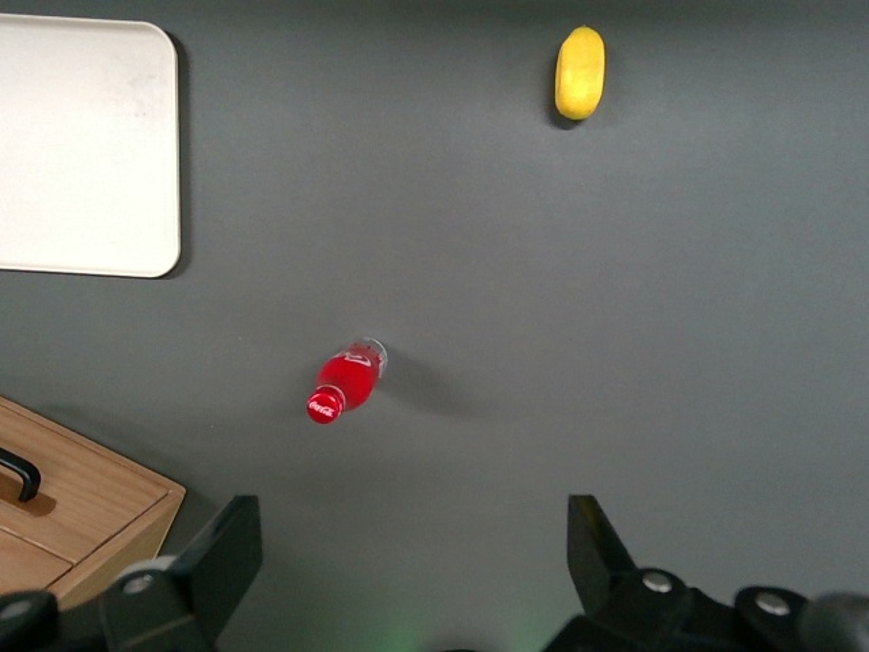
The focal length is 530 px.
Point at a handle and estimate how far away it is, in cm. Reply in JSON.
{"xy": [10, 461], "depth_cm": 51.6}
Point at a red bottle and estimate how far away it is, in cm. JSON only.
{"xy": [348, 379], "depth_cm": 48.0}
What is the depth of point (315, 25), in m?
0.560
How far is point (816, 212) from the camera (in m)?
0.581
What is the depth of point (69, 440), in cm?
61.9
